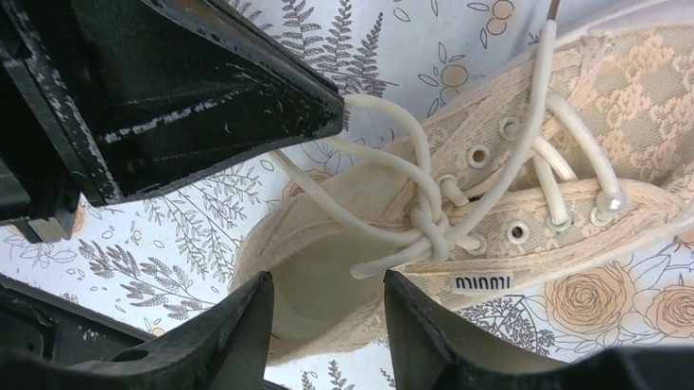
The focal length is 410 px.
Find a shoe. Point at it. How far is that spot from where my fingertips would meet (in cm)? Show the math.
Where the fingertips would meet: at (327, 281), depth ≈ 14.9 cm
Shoe: at (569, 158), depth ≈ 15.3 cm
Forward = object depth − fingertip depth = 15.3 − 14.9 = 0.4 cm
Right of the fingertips ≈ 9.1 cm
Down from the fingertips ≈ -4.6 cm
Straight-line distance = √(forward² + right² + down²) = √(0.4² + 9.1² + (-4.6)²) = 10.2 cm
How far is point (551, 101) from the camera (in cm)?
14.5
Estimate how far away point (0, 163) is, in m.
0.096
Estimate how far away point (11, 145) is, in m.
0.098
